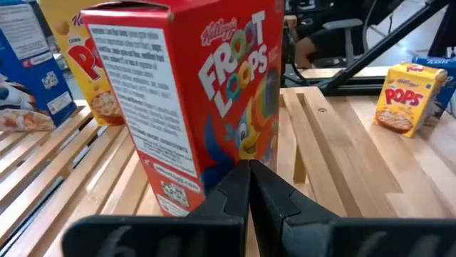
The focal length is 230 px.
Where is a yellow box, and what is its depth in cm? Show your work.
Pixel: (414, 81)
Endpoints: (396, 131), (420, 66)
Apparent size = sqrt((420 - 396)^2 + (131 - 66)^2) = 69 px
Real size: about 12.6 cm
Distance from the camera = focal length * real size / apparent size = 230 * 12.6 / 69 = 42.0 cm
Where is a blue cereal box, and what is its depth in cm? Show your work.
Pixel: (37, 103)
Endpoints: (38, 21), (38, 129)
Apparent size = 129 - 21 = 108 px
Real size: about 10.8 cm
Distance from the camera = focal length * real size / apparent size = 230 * 10.8 / 108 = 23.0 cm
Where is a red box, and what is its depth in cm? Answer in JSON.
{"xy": [190, 52], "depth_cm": 7.4}
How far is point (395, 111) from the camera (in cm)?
43.5
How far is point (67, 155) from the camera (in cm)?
20.7
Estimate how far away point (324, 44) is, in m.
1.776
